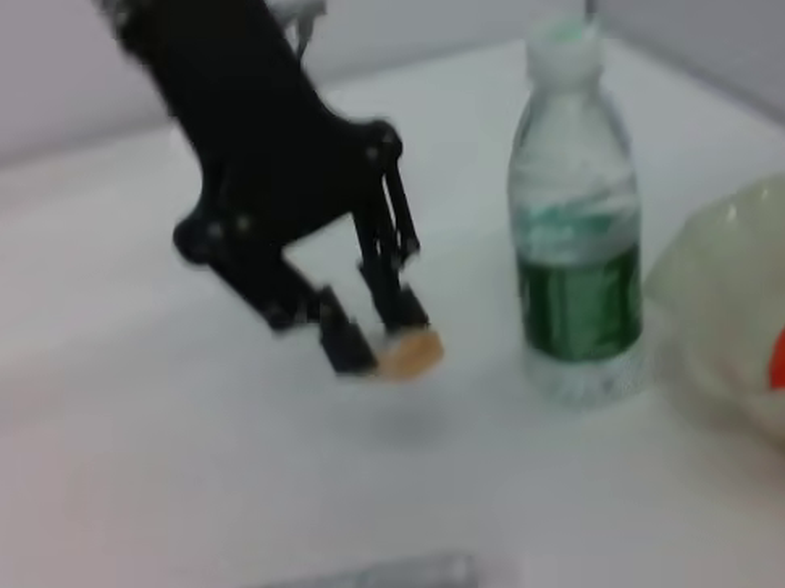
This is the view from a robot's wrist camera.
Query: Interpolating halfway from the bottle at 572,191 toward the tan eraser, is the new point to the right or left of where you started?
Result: left
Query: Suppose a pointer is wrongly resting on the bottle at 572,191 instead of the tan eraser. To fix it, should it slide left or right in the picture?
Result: left
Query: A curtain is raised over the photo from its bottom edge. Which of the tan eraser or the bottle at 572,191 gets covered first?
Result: the tan eraser
